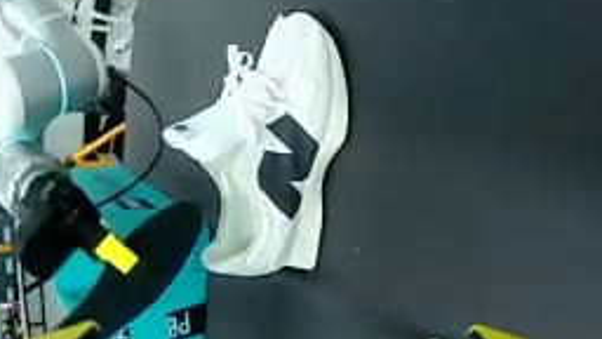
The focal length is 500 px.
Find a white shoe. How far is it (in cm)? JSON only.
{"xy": [273, 130], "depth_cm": 49.8}
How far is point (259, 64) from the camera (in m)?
0.543
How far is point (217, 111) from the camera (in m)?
0.488
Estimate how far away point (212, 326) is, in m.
0.742
